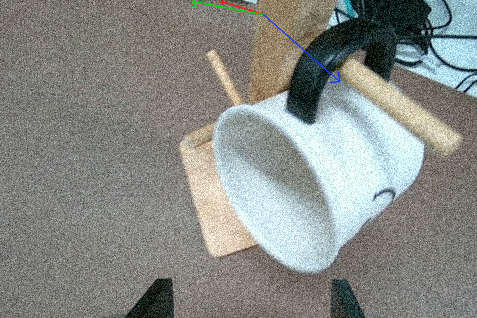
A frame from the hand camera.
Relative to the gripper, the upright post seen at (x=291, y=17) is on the right.
